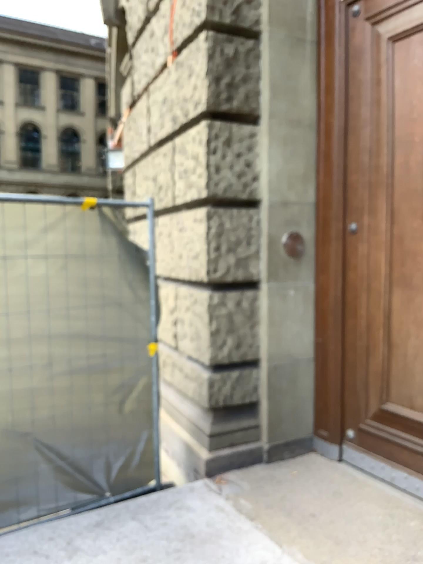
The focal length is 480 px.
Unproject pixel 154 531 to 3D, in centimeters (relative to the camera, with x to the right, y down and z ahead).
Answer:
(-29, 123, 236)

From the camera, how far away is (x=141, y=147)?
13.3 feet

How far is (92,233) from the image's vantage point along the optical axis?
9.24 feet

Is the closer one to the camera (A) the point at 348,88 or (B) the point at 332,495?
(B) the point at 332,495

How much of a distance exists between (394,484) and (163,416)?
1495 millimetres

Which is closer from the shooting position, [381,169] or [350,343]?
[381,169]

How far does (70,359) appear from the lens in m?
2.96

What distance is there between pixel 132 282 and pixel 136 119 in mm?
1954

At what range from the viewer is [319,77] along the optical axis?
302 centimetres

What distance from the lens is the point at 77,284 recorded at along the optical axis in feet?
9.41

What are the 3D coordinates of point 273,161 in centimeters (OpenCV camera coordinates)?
(38, -75, 300)

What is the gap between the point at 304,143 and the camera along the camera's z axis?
3.04 metres

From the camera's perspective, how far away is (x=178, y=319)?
3195 mm

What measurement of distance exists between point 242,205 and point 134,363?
1.22 m

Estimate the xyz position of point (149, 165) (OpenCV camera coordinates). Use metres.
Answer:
(-0.50, -0.91, 3.80)

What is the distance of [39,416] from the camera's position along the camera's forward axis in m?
2.95

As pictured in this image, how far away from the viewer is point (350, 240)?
291cm

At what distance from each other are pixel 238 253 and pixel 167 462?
1.42 meters

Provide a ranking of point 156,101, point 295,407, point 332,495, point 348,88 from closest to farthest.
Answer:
1. point 332,495
2. point 348,88
3. point 295,407
4. point 156,101

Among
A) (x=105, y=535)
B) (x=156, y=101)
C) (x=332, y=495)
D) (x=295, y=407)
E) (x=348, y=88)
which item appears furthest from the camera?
(x=156, y=101)

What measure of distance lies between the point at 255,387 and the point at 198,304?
654mm

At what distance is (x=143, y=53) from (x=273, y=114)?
1.68 metres
